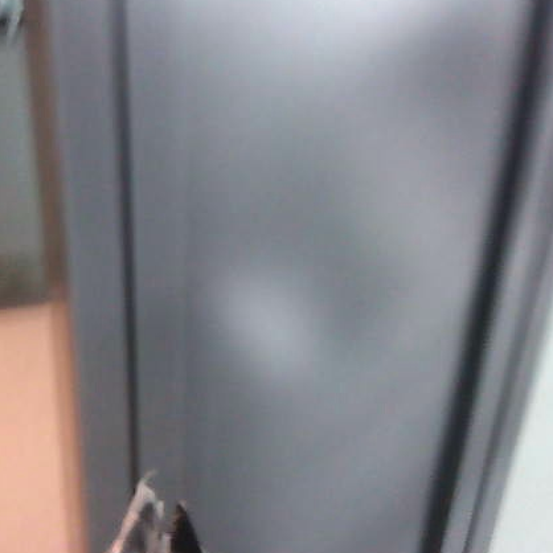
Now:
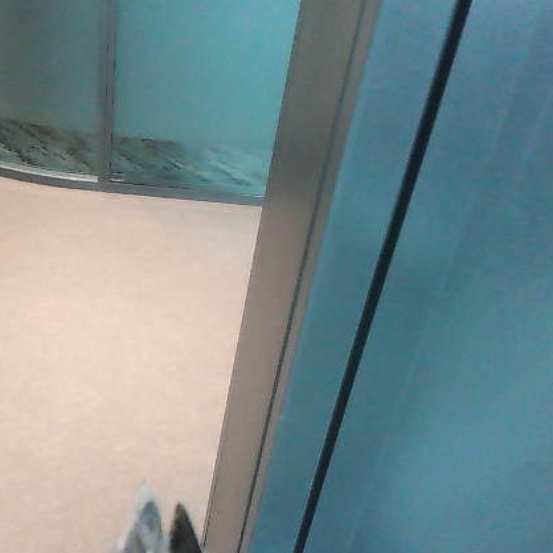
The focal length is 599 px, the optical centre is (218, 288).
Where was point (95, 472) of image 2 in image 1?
out of view
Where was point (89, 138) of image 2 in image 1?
out of view
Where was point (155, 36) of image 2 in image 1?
out of view
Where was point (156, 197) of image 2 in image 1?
[10, 313]
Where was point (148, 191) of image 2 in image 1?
[0, 309]
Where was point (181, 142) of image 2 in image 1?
[25, 256]
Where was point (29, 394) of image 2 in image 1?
out of view
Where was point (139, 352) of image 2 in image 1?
[17, 490]
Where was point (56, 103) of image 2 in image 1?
out of view
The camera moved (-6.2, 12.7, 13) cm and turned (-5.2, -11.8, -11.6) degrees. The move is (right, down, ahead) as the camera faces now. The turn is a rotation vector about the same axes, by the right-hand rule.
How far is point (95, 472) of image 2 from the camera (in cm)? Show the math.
Same point in image 1: out of view, so can't triangulate
Depth ≈ 117.5 cm
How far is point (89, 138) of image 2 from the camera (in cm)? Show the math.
Same point in image 1: out of view, so can't triangulate
Depth ≈ 233.5 cm
